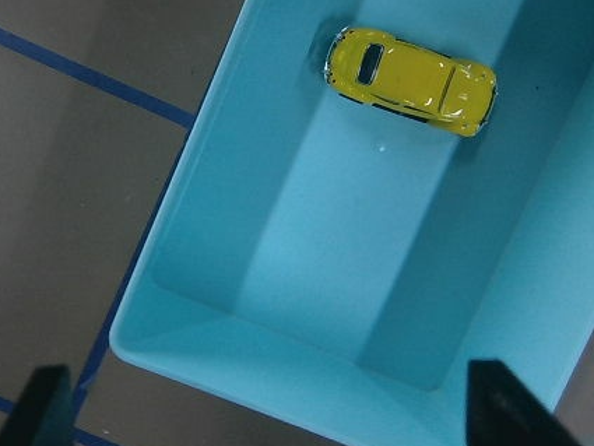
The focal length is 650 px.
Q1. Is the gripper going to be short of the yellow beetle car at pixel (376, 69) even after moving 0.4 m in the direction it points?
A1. no

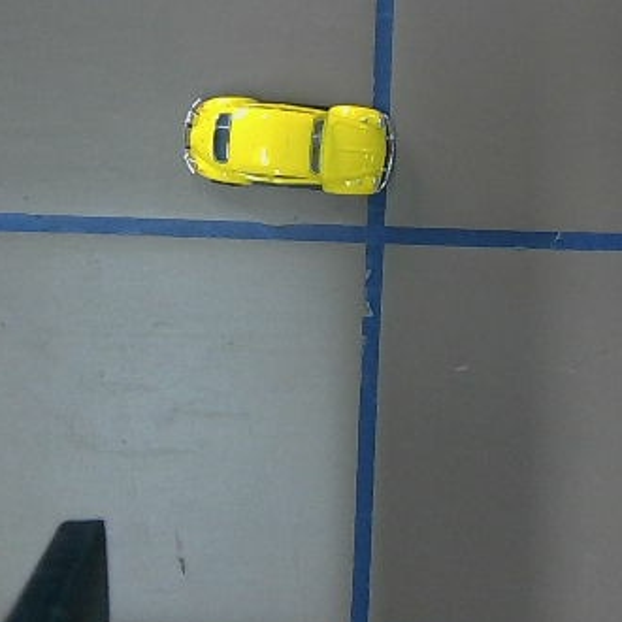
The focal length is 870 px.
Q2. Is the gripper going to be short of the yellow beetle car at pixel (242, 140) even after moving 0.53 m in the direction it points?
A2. no

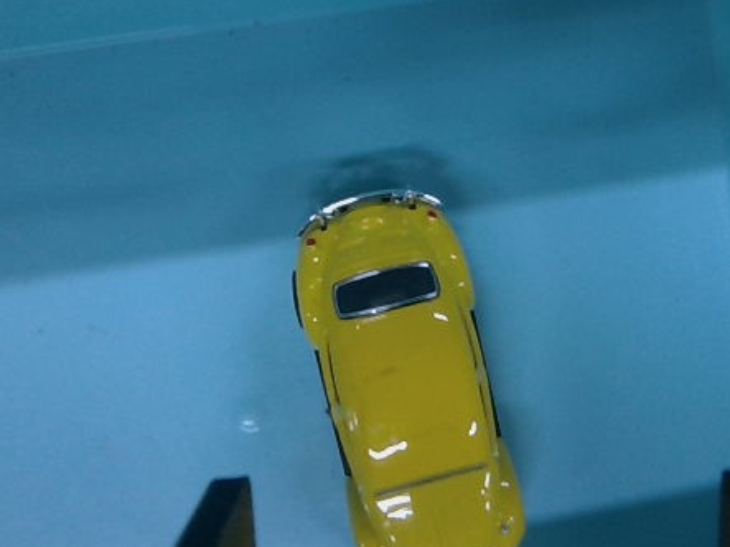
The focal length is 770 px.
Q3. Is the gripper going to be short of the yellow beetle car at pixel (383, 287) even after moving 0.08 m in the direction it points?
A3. no

